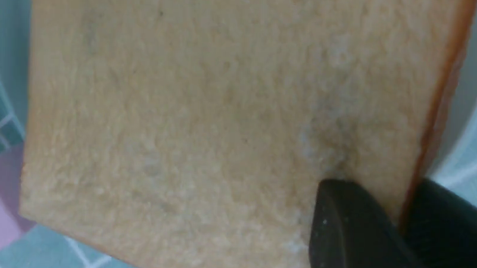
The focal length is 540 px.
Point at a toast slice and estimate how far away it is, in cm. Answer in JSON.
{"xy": [223, 62], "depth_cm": 12.8}
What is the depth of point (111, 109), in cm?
14.2
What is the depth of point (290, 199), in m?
0.124
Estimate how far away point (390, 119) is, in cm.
11.0
